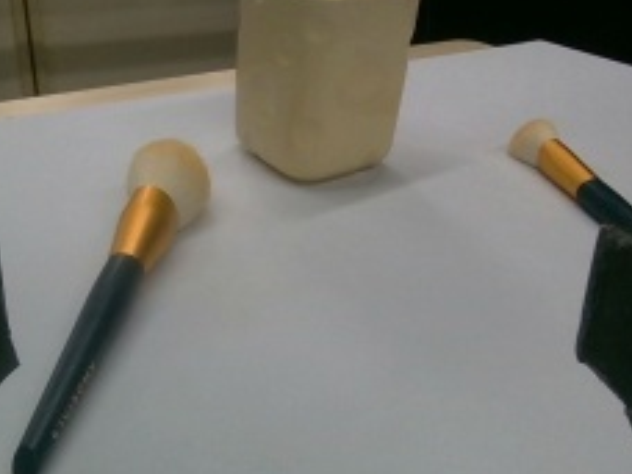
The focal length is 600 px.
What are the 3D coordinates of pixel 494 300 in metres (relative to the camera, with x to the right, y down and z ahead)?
(0.079, 0.028, 0.284)

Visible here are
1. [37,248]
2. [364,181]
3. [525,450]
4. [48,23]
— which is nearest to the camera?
[525,450]

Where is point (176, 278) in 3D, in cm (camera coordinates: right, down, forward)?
(-6.4, 1.9, 26.9)

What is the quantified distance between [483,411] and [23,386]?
165 mm

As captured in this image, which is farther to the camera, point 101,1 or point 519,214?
point 101,1

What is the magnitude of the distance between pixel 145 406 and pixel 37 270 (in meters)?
0.096

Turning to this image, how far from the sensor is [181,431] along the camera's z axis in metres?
0.200

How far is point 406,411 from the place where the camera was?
221mm

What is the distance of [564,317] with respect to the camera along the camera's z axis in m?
0.280

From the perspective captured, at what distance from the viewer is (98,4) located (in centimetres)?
142.3

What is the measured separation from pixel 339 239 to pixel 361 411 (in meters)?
0.111

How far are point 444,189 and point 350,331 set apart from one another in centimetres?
15.1

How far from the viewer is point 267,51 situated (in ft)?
1.080

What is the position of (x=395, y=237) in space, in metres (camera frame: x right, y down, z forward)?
(0.040, 0.000, 0.320)

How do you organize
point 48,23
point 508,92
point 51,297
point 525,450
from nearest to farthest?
point 525,450, point 51,297, point 508,92, point 48,23

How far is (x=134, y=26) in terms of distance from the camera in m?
1.512

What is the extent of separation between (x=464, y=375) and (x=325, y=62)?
168 millimetres

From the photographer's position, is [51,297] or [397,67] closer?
[51,297]

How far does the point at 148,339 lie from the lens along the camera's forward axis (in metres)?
0.234

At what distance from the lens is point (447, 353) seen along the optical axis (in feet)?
0.821

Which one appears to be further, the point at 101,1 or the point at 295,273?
the point at 101,1

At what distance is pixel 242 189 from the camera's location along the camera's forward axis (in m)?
0.346

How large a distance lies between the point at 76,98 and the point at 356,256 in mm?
333
